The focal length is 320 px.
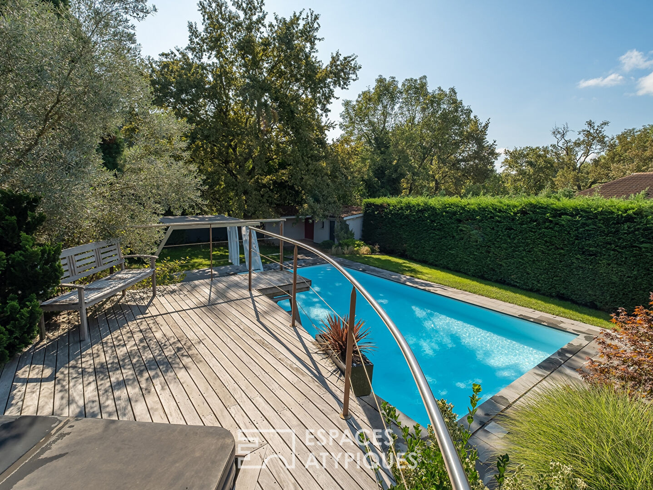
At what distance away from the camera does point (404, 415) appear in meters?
3.02

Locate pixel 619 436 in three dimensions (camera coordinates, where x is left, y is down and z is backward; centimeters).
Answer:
(-213, 139, -231)

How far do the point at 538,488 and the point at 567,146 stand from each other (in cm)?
2984

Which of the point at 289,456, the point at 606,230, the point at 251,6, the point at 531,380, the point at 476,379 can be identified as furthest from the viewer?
the point at 251,6

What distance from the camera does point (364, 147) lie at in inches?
1005

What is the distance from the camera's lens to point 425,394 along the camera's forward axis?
1.31m

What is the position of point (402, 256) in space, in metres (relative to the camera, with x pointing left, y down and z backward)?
(-3.74, 0.55, -15.78)

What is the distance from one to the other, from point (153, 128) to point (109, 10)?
9.71ft

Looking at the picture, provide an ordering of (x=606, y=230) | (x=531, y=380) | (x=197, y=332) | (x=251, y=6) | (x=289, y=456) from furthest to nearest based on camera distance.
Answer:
(x=251, y=6) → (x=606, y=230) → (x=531, y=380) → (x=197, y=332) → (x=289, y=456)

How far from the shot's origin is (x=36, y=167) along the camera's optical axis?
4.08m

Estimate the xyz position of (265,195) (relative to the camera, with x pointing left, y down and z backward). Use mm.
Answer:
(3153, -2566, -16607)

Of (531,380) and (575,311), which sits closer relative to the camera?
(531,380)

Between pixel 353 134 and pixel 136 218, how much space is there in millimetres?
24258

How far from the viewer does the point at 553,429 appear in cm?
255

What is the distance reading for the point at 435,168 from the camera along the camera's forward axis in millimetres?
28488

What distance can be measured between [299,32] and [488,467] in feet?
55.6

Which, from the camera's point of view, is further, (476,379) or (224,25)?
(224,25)

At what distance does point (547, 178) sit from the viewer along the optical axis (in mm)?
24661

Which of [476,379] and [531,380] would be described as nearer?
[531,380]

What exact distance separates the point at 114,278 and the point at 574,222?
11.1 metres

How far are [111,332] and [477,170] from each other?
2890 centimetres

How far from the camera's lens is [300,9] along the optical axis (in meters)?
14.5

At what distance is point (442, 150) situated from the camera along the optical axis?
26.7 m
